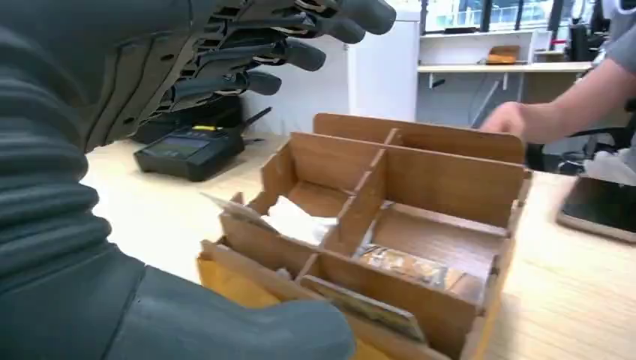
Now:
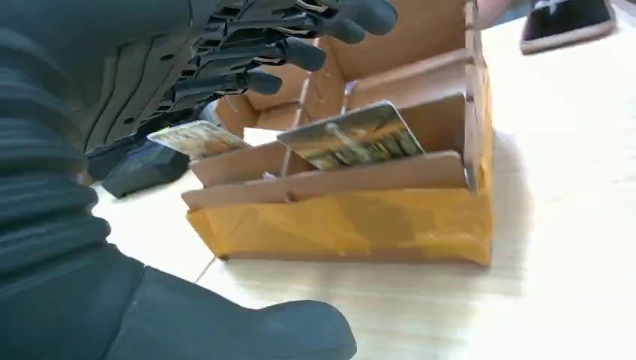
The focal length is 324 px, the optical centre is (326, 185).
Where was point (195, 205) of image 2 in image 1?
[208, 254]
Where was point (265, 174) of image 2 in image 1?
[282, 269]
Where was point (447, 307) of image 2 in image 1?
out of view
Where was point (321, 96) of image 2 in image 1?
[359, 212]
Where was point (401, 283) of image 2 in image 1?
out of view
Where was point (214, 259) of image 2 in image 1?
hidden
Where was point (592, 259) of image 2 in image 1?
out of view
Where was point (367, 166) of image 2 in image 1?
[370, 328]
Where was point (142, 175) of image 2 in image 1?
[172, 163]
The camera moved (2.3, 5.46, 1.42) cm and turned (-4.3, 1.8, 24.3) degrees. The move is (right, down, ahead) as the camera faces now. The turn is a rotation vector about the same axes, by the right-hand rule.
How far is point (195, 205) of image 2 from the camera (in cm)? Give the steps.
Same point in image 1: (208, 254)
Lens distortion: small
Corrected for the turn = (208, 254) rotated by (4.3, -1.8, -24.3) degrees = (233, 274)
Disparity in y = 274 - 205 = 69 px
Pixels from centre = 274 - 185 = 89 px
Depth = (focal length × move down - pixels from centre × move ahead) / disparity = (324 × 5.46 - 89 × 1.42) / 69 = (1769.04 - 126.38) / 69 = 1642.66 / 69 = 23.8 cm
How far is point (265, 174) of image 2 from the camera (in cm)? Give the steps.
Same point in image 1: (282, 269)
Lens distortion: small
Corrected for the turn = (282, 269) rotated by (4.3, -1.8, -24.3) degrees = (306, 257)
Disparity in y = 257 - 174 = 83 px
Pixels from centre = 257 - 185 = 72 px
Depth = (focal length × move down - pixels from centre × move ahead) / disparity = (324 × 5.46 - 72 × 1.42) / 83 = (1769.04 - 102.24) / 83 = 1666.8 / 83 = 20.1 cm
